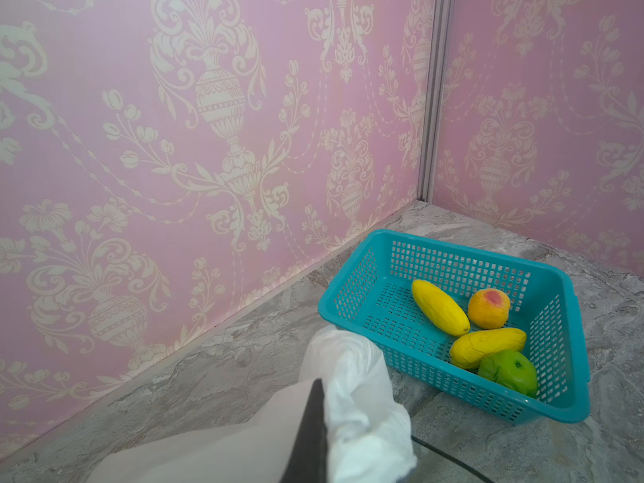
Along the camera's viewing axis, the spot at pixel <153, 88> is forty-one centimetres out.
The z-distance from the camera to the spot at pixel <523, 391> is thirty-six centimetres.
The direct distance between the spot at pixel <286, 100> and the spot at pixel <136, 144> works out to twenty-eight centimetres.
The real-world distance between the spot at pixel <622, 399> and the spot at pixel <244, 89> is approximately seventy-five centimetres.
